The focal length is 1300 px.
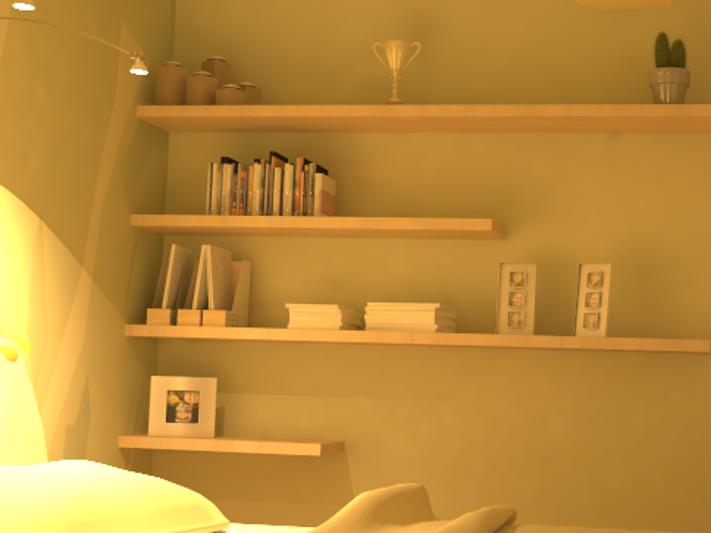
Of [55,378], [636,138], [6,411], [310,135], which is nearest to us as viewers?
[6,411]

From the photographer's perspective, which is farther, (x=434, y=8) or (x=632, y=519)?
(x=434, y=8)

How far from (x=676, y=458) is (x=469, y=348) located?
2.78 feet

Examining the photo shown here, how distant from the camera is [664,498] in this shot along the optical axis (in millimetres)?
4531

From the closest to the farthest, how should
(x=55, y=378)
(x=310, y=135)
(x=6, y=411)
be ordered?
(x=6, y=411) → (x=55, y=378) → (x=310, y=135)

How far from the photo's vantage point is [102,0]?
15.1 ft

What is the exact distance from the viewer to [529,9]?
15.9 ft

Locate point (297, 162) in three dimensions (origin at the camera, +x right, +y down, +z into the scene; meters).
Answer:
(-0.21, -0.38, 4.79)

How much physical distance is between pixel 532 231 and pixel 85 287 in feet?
5.19

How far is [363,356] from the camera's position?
16.0 feet

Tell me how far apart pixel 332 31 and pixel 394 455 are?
163cm

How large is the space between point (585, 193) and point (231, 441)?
1553 millimetres

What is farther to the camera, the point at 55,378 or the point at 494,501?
the point at 494,501

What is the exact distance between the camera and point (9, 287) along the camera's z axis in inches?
160

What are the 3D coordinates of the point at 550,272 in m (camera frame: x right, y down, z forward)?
(0.71, 0.02, 4.72)

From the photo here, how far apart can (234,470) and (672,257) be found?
5.96 ft

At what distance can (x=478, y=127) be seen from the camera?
15.5 ft

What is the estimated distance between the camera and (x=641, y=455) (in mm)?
4566

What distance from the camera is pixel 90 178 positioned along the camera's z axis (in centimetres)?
454

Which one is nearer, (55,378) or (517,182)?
(55,378)

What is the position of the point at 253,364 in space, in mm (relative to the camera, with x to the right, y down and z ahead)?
(-381, 373, 4984)

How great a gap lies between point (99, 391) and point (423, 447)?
1166 millimetres

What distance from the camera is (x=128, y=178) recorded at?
4.82 meters
